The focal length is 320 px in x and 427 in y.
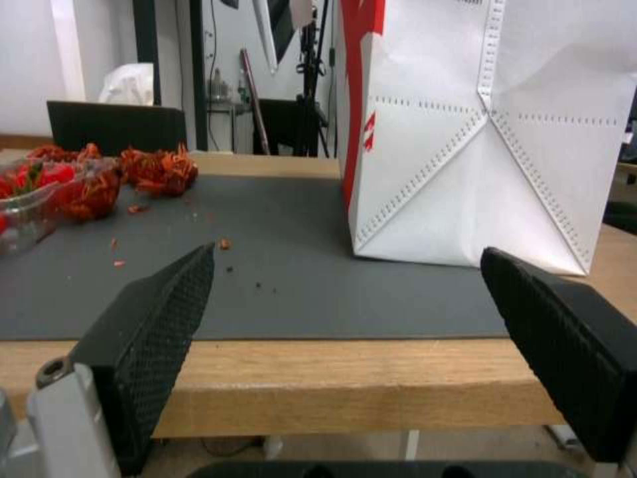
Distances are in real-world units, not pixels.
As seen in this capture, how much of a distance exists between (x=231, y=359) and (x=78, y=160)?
390mm

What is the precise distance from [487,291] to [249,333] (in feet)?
0.529

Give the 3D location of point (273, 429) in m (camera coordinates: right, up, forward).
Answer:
(-0.022, -0.062, 0.141)

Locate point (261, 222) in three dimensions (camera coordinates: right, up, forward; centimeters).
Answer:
(-6.3, 1.5, 33.1)

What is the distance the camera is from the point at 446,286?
0.223m

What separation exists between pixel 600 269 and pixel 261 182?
0.418 m

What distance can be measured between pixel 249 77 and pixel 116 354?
271.6 cm

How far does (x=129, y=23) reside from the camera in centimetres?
88.5

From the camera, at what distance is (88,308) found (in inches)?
7.46

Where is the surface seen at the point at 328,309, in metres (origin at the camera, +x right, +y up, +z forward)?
(0.004, -0.030, 0.193)

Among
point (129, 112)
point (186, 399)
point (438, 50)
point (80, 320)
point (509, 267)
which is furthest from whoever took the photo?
point (129, 112)

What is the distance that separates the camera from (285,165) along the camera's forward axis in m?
0.670

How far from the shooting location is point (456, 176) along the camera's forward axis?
0.240 metres

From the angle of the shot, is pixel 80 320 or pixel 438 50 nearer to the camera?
pixel 80 320

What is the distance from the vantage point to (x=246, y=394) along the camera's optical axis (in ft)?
0.456

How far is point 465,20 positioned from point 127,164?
1.486 feet

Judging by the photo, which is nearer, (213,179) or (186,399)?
(186,399)

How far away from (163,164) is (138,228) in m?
0.195

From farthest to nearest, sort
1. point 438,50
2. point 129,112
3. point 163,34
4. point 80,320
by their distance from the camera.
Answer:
point 163,34
point 129,112
point 438,50
point 80,320

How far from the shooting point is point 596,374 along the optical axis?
0.235ft

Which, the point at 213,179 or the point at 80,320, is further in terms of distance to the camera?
the point at 213,179

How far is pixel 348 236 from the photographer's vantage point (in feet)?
0.994

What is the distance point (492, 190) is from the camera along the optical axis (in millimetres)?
240
